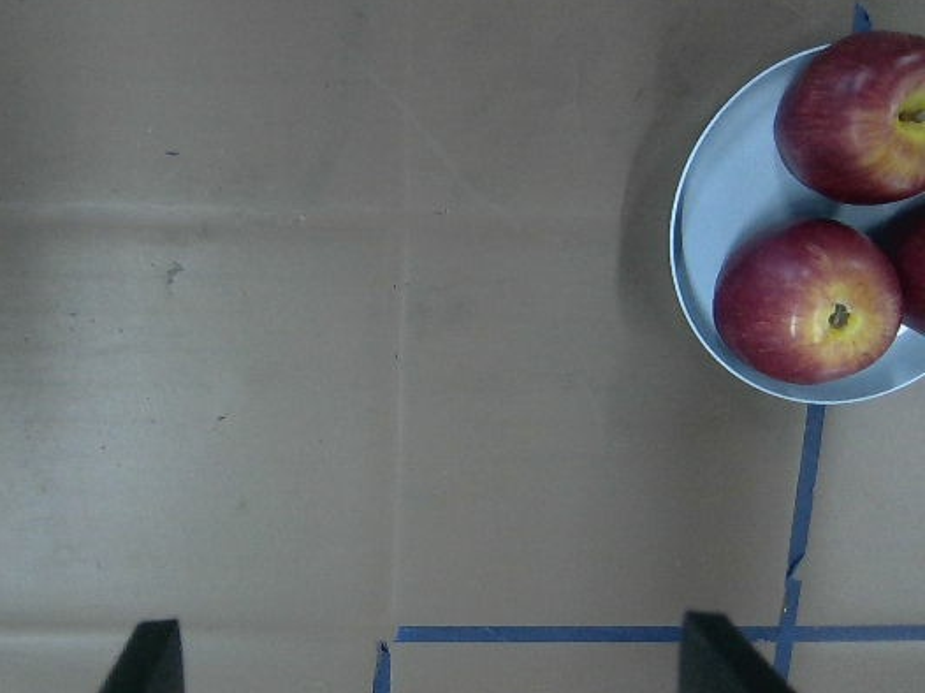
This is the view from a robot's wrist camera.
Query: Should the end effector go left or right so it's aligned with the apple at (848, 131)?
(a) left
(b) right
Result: (b)
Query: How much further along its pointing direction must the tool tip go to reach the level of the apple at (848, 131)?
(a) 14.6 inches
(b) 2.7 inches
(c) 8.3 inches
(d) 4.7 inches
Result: (c)
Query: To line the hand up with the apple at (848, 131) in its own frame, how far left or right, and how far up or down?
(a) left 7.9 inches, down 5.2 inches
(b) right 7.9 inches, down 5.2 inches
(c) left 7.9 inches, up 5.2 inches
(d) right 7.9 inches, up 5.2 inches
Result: (d)
